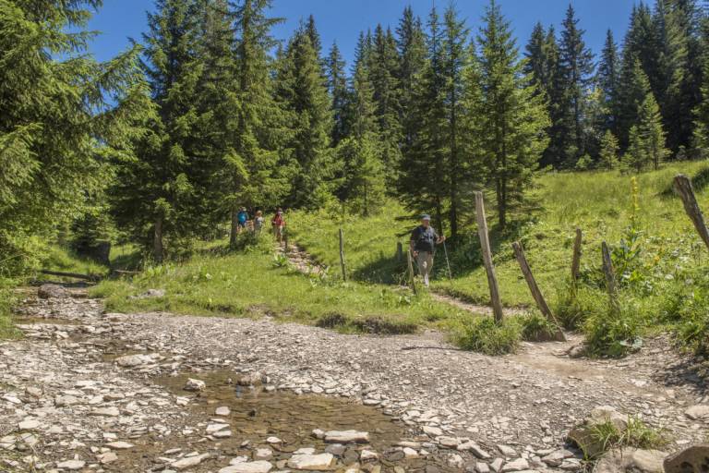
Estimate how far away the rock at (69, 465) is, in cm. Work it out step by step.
Edge pixels: (56, 465), (85, 465)
Real size: about 29.7 cm
Size in the image = 85 - 56 = 29 px
Focal length: about 450 px
Depth = focal length * real size / size in the image = 450 * 29.7 / 29 = 460.9 cm
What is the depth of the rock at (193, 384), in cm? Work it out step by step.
Edge pixels: (185, 383), (206, 387)
Real size: about 33.9 cm
Size in the image = sqrt((206 - 185)^2 + (387 - 383)^2) = 21 px
Depth = focal length * real size / size in the image = 450 * 33.9 / 21 = 726.4 cm
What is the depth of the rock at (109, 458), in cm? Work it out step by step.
Edge pixels: (98, 461), (116, 454)
Real size: about 20.7 cm
Size in the image = sqrt((116 - 98)^2 + (461 - 454)^2) = 19 px
Depth = focal length * real size / size in the image = 450 * 20.7 / 19 = 490.3 cm
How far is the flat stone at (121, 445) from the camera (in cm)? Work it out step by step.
Edge pixels: (106, 445), (133, 445)
Real size: about 31.6 cm
Size in the image = 133 - 106 = 27 px
Depth = focal length * real size / size in the image = 450 * 31.6 / 27 = 526.7 cm
